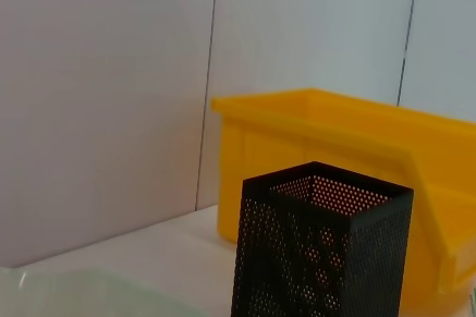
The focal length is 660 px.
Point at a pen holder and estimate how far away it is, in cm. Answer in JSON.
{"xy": [321, 276], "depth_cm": 33.3}
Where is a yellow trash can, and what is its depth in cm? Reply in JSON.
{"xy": [393, 156], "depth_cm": 43.4}
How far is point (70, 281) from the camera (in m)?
0.35
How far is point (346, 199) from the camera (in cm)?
40.0
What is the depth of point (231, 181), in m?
0.53
